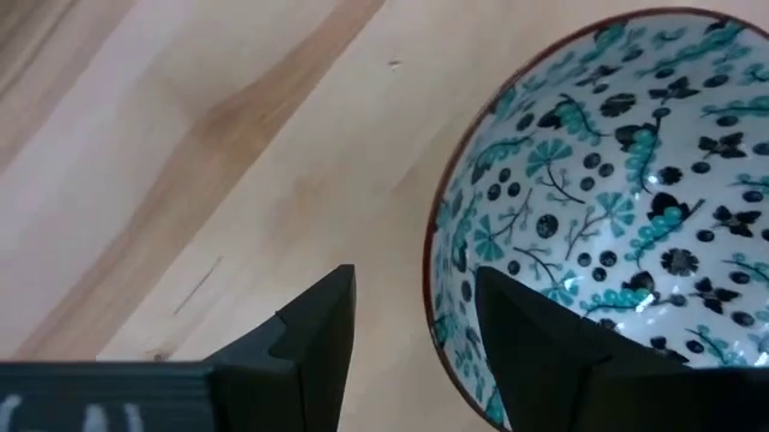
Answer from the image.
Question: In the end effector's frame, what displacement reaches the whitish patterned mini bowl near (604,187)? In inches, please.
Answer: 2.8 inches right; 0.7 inches up; 1.7 inches forward

